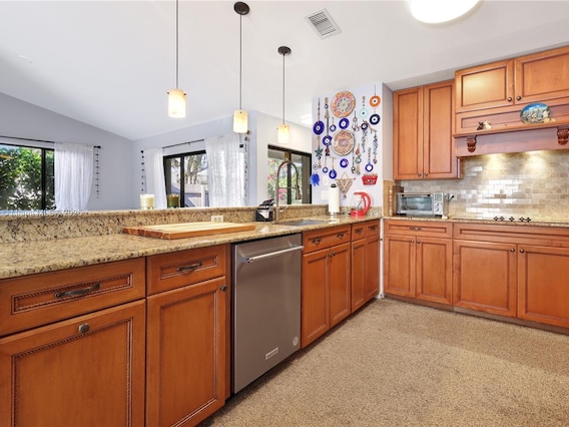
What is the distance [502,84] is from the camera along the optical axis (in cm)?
275

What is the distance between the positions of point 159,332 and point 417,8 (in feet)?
8.67

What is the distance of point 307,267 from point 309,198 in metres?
3.80

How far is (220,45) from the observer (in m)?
3.07

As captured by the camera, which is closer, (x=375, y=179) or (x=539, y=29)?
(x=539, y=29)

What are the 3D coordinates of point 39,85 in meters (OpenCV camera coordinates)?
(-3.63, -1.89, 4.31)

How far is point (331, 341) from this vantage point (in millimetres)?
2263

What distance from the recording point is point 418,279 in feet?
10.0

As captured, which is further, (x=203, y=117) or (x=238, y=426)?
(x=203, y=117)

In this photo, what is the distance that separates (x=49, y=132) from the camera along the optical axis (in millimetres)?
5145

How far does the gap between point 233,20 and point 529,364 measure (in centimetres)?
346

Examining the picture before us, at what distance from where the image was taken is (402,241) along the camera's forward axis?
313 cm

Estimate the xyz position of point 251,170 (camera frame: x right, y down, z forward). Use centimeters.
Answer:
(-50, -65, 454)

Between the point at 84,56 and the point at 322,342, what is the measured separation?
13.4 feet

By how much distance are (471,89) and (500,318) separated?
6.86ft

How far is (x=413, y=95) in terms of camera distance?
3.33 m

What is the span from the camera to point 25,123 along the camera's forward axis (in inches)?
191

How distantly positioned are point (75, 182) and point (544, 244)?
6.67 meters

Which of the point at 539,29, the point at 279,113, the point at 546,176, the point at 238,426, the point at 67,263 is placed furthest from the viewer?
the point at 279,113

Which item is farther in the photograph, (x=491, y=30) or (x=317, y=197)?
(x=317, y=197)

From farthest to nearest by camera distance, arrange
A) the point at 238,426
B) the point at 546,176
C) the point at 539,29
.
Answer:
the point at 546,176 > the point at 539,29 > the point at 238,426

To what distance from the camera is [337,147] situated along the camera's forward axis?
3.56 meters

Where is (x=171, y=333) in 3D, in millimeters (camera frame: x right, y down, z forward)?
(-463, 490, 1211)
